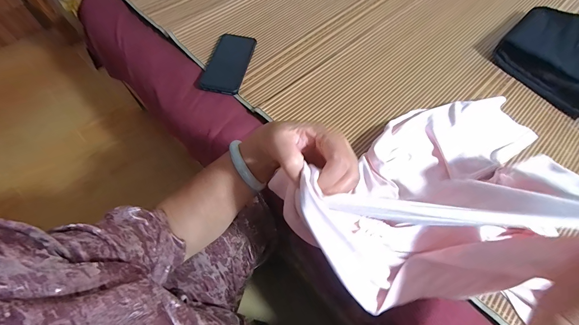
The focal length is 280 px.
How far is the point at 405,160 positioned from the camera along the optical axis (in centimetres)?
48.8

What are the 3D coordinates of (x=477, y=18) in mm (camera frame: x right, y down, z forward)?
(470, -362, 703)

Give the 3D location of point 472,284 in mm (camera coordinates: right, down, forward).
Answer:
(236, 157, 361)

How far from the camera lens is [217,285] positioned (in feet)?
1.468

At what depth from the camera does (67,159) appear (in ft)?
3.357

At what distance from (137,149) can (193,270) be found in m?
0.717

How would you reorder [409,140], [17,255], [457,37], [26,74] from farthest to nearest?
[26,74] → [457,37] → [409,140] → [17,255]

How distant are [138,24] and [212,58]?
0.219 metres

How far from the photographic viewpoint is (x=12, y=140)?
1080 mm

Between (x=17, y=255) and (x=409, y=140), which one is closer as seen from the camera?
(x=17, y=255)

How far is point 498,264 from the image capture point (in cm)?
32.7

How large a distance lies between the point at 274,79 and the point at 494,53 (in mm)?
491

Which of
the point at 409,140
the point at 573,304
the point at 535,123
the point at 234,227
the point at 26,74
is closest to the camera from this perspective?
the point at 573,304

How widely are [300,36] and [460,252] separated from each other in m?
0.526

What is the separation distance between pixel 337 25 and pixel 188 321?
65.0cm

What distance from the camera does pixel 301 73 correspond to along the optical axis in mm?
599

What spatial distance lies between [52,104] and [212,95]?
101.1 centimetres

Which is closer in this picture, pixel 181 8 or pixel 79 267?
pixel 79 267

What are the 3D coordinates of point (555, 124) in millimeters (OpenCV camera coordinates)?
(542, -77, 571)

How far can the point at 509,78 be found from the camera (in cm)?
60.6

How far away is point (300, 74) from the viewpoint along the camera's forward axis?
59.9cm

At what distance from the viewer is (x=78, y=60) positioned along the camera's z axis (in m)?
1.173

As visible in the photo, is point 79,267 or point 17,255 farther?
point 79,267
